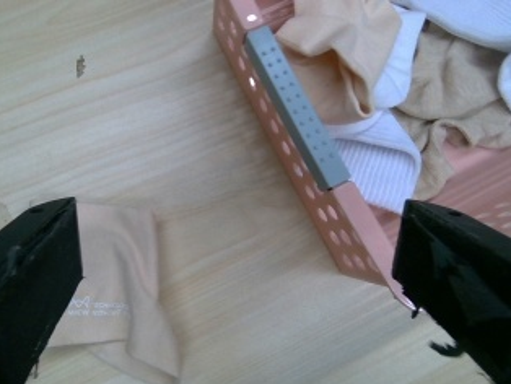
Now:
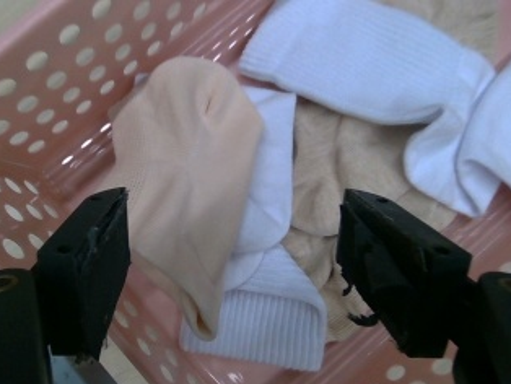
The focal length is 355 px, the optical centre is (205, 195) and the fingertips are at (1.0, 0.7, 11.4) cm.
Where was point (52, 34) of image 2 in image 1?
out of view
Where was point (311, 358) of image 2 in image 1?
[402, 201]
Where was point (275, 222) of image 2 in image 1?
[397, 88]
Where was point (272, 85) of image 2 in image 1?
[408, 8]
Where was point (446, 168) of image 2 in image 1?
out of view
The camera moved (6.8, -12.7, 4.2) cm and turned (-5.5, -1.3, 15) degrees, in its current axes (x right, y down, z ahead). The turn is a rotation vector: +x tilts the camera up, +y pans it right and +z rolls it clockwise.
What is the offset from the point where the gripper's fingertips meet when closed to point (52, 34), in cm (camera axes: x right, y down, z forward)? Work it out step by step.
Match in image 1: out of view, so can't triangulate
Depth ≈ 12.3 cm
Right of the camera = (x - centre x) * depth / focal length = (52 - 205) * 12.3 / 355 = -5.3 cm
Down from the camera = (y - centre y) * depth / focal length = (34 - 195) * 12.3 / 355 = -5.6 cm
From the fingertips = (right, down, depth) - fingertips = (-5.3, -5.6, 12.3) - (1.0, 0.7, 11.4) = (-6.3, -6.3, 0.9) cm
Between the fingers? no
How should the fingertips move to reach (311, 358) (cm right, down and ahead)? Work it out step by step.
Match in image 1: (402, 201)
Lens distortion: small
With the camera's turn undone = (402, 201) rotated by (5.5, 1.3, -15) degrees = (405, 114)
Shift in y = 114 - 358 = -244 px
Pixels from centre = 114 - 195 = -81 px
Depth = (focal length * move down - pixels from centre * move ahead) / shift = (355 * (-12.7) - (-81) * 4.2) / (-244) = (-4508.5 - (-340.2)) / (-244) = -4168.3 / (-244) = 17.1 cm
Right of the camera = (x - centre x) * depth / focal length = (311 - 205) * 17.1 / 355 = 5.1 cm
Down from the camera = (y - centre y) * depth / focal length = (358 - 195) * 17.1 / 355 = 7.9 cm
From the fingertips = (right, down, depth) - fingertips = (5.1, 7.9, 17.1) - (1.0, 0.7, 11.4) = (4.1, 7.2, 5.7) cm
Between the fingers? no
